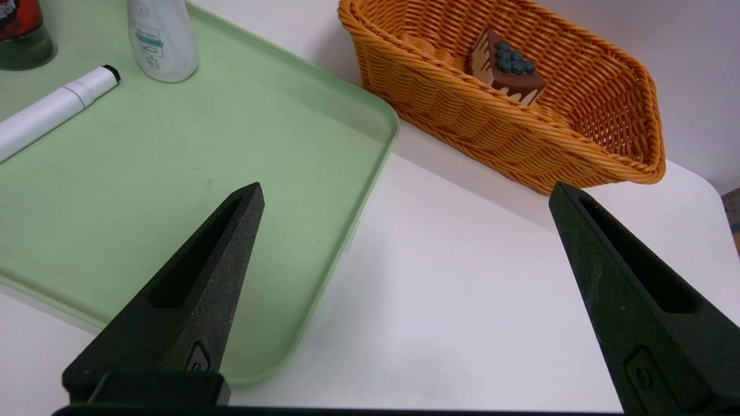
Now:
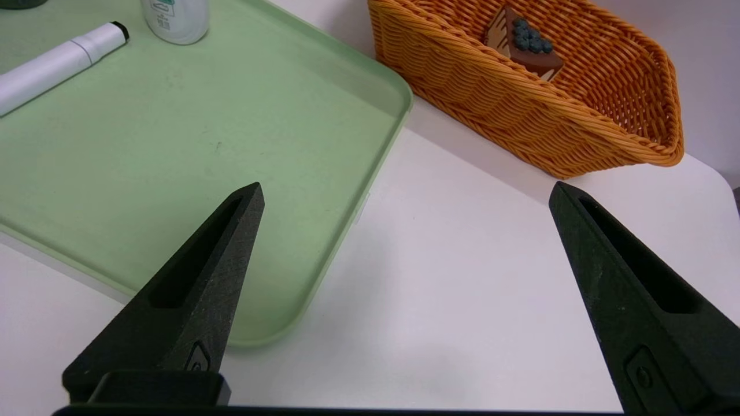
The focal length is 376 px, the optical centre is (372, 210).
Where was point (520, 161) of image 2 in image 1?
[508, 180]
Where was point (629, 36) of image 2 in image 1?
[609, 53]
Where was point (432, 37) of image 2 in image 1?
[414, 68]
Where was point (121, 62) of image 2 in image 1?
[113, 104]
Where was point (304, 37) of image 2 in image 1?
[292, 68]
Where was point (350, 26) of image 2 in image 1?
[336, 54]
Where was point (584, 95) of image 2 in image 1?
[569, 110]
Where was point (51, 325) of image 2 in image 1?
[47, 371]
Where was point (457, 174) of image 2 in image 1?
[445, 197]
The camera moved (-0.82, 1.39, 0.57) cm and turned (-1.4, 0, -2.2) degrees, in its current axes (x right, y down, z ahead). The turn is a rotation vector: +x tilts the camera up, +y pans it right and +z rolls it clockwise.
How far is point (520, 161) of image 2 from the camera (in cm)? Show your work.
Match in image 1: (508, 180)
Lens distortion: small
With the camera's turn undone = (508, 180) rotated by (1.4, 0, 2.2) degrees = (510, 176)
Shift in y = 176 - 161 = 15 px
Pixels from centre = 176 - 210 = -34 px
Depth = (focal length × move down - pixels from centre × move ahead) / shift = (376 × 1.39 - (-34) × 0.57) / 15 = (522.64 - (-19.38)) / 15 = 542.02 / 15 = 36.1 cm
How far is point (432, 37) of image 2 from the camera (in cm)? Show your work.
Match in image 1: (414, 68)
Lens distortion: small
With the camera's turn undone = (414, 68) rotated by (1.4, 0, 2.2) degrees = (420, 59)
Shift in y = 59 - 37 = 22 px
Pixels from centre = 59 - 210 = -151 px
Depth = (focal length × move down - pixels from centre × move ahead) / shift = (376 × 1.39 - (-151) × 0.57) / 22 = (522.64 - (-86.07)) / 22 = 608.71 / 22 = 27.7 cm
